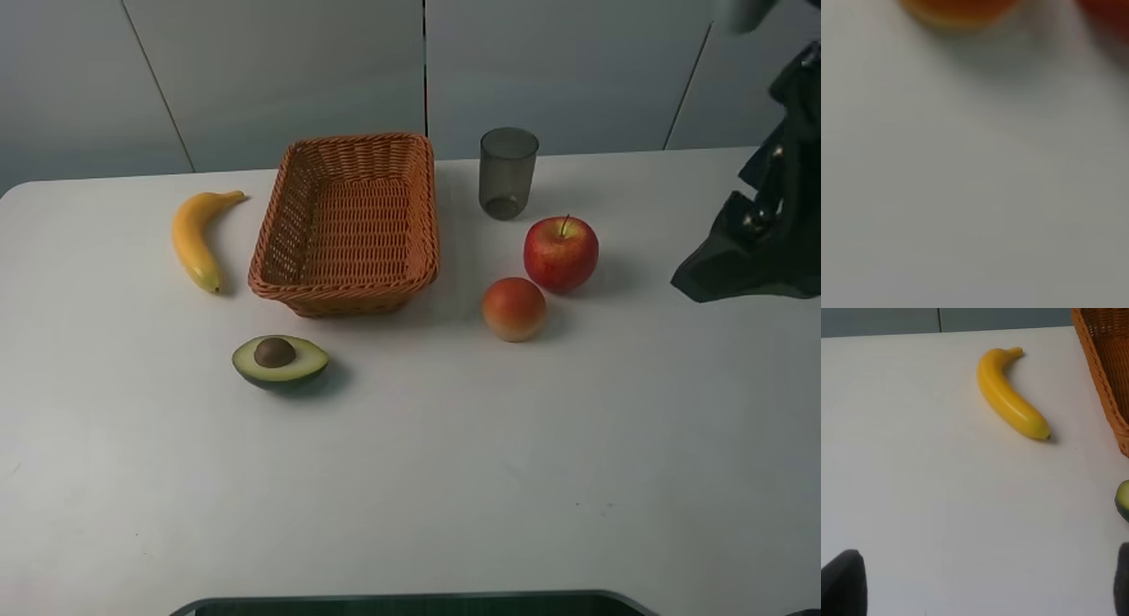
Estimate how far from the lens the spot at pixel (860, 254) is. (Unit: mm)
341

Depth reading at the spot at pixel (921, 171) (mm)?
347

Give me the range from the camera to the spot at pixel (985, 15). (Unit: mm)
318

what is distance between the spot at pixel (985, 15) and the spot at pixel (921, 171)
(Unit: mm)
76

Check: the spot at pixel (864, 115) nearer than 210 mm to camera?
no

Compute the depth of the spot at pixel (905, 270) in camera coordinates. (Unit: mm)
344

